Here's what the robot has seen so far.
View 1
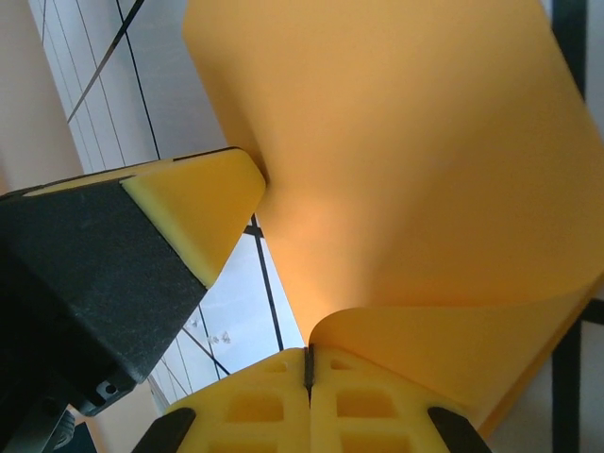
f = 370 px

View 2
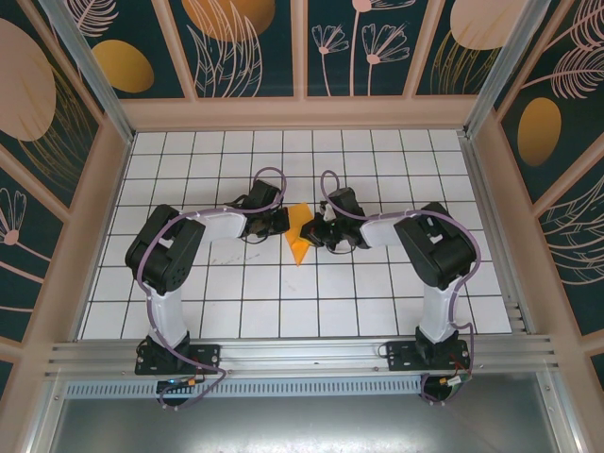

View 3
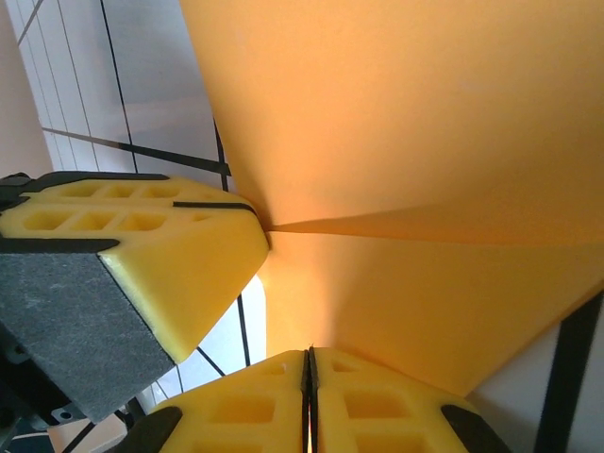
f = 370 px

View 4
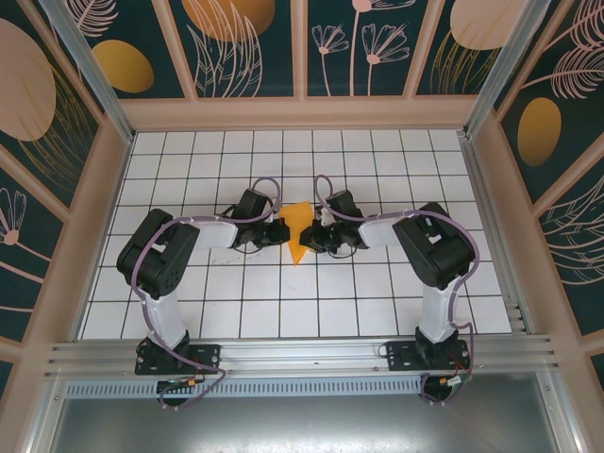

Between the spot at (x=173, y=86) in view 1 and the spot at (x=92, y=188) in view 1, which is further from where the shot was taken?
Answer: The spot at (x=173, y=86) in view 1.
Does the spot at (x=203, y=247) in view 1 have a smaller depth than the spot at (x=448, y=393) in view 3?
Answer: No.
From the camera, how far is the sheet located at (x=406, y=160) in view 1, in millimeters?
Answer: 74 mm.
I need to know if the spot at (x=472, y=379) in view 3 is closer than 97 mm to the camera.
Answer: Yes.
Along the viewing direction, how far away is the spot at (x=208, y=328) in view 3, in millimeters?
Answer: 96 mm.
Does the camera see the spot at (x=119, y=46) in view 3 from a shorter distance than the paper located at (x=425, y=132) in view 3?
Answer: No.
